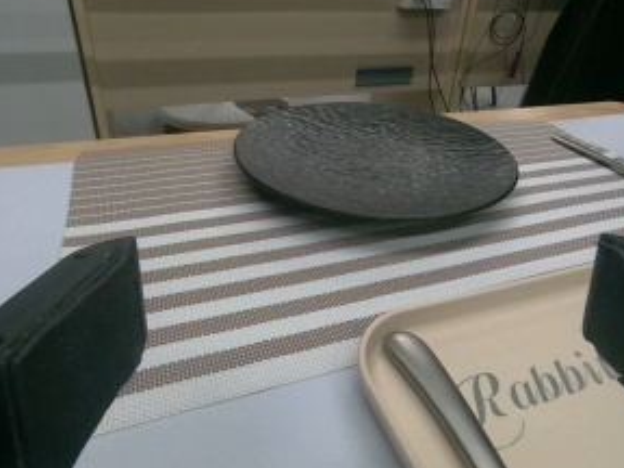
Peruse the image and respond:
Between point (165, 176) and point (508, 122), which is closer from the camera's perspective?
point (165, 176)

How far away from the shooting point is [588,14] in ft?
4.155

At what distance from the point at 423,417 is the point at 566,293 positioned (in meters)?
0.119

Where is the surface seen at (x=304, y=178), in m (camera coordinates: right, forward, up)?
(-0.005, 0.325, 0.038)

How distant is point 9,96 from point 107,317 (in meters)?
1.354

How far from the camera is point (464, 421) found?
17.3 centimetres

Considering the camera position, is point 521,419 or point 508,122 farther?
point 508,122

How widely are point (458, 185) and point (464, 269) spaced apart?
83 millimetres

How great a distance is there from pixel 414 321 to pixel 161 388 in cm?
11.3

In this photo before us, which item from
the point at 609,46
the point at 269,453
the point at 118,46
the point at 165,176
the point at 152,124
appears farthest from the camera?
the point at 152,124

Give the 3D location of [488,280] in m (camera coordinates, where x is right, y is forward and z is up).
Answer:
(0.097, 0.257, -0.025)

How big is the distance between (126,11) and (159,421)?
125.8 cm

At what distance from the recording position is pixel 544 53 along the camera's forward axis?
1400mm

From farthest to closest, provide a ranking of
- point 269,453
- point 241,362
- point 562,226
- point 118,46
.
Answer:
point 118,46
point 562,226
point 241,362
point 269,453

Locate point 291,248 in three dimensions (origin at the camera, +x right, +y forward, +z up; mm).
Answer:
(-12, 273, -8)

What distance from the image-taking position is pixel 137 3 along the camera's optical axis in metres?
1.177

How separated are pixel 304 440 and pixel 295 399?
0.71 inches

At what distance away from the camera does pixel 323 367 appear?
201 millimetres

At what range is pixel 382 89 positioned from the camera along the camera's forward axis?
1.547 m

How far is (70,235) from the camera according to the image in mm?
273

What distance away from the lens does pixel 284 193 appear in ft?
0.927

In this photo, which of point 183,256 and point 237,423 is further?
point 183,256

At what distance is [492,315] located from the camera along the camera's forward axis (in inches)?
9.03
